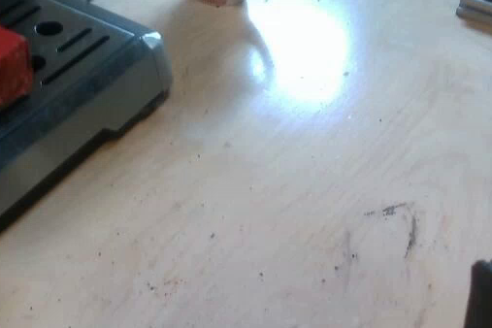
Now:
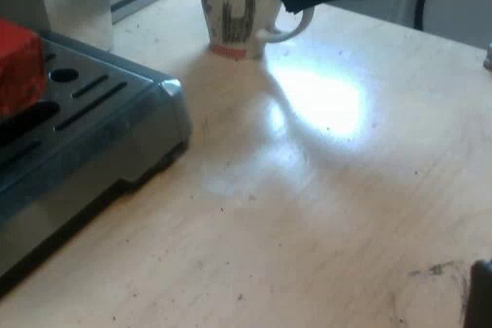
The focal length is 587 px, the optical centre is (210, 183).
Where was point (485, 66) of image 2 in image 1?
[457, 14]
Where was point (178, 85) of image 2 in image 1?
[158, 38]
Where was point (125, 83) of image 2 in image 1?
[108, 37]
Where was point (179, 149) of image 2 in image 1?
[160, 98]
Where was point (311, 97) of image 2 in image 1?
[288, 45]
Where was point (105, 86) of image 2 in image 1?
[88, 40]
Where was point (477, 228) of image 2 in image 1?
[431, 172]
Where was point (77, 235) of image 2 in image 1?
[66, 179]
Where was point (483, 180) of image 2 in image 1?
[442, 126]
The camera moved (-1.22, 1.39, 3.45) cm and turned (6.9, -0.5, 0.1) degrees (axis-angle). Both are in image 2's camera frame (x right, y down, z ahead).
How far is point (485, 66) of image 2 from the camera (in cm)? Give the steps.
Same point in image 1: (457, 14)
Lens distortion: small
Corrected for the turn = (457, 14) rotated by (-6.9, 0.5, -0.1) degrees = (456, 87)
Parallax in x = 456 − 485 = -29 px
Pixels from centre = 456 − 210 = 246 px
Depth = (focal length × move right − pixels from centre × move ahead) / parallax = (587 × (-1.22) − 246 × 3.45) / (-29) = (-716.14 − 848.7) / (-29) = -1564.84 / (-29) = 54.0 cm
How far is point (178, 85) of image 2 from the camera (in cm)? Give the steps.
Same point in image 1: (158, 38)
Lens distortion: small
Corrected for the turn = (158, 38) rotated by (-6.9, 0.5, -0.1) degrees = (164, 111)
Parallax in y = 111 − 85 = 26 px
Pixels from centre = 111 − 183 = -72 px
Depth = (focal length × move down − pixels from centre × move ahead) / parallax = (587 × 1.39 − (-72) × 3.45) / 26 = (815.93 − (-248.4)) / 26 = 1064.33 / 26 = 40.9 cm
